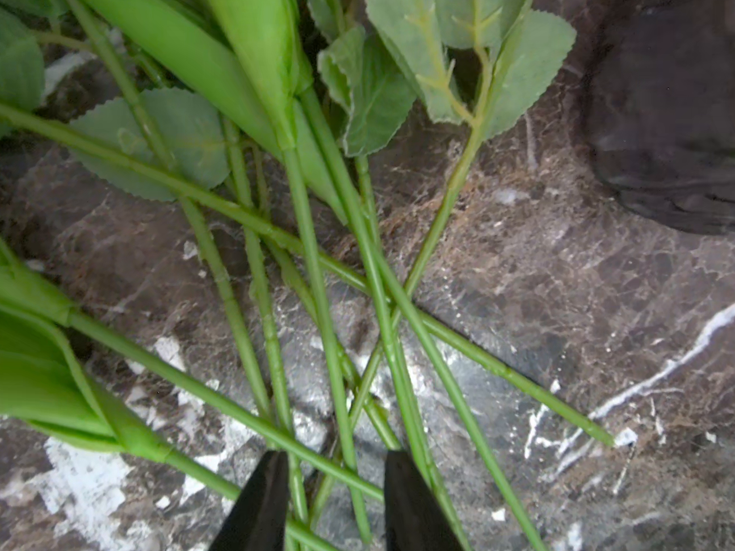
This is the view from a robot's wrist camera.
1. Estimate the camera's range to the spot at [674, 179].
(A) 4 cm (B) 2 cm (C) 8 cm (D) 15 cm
D
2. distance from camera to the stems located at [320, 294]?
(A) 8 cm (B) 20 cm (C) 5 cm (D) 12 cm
D
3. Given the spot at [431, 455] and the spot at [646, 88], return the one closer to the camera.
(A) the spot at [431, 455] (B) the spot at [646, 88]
B
